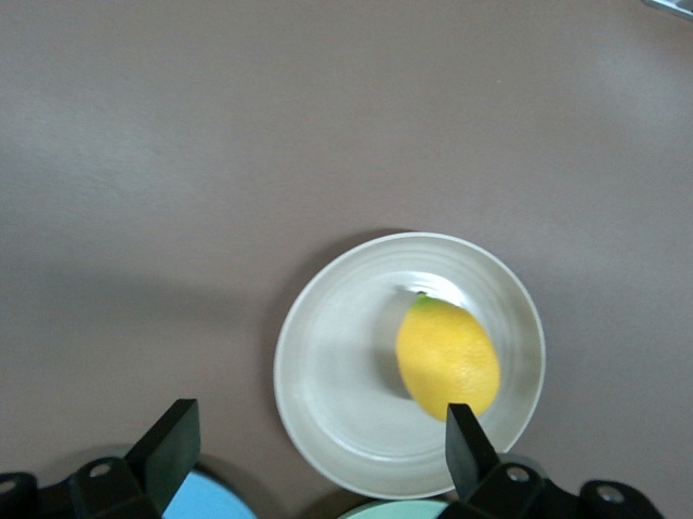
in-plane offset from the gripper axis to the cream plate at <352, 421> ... 1.2 cm to the right, 6.7 cm down
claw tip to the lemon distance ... 12.1 cm
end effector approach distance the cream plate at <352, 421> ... 14.2 cm
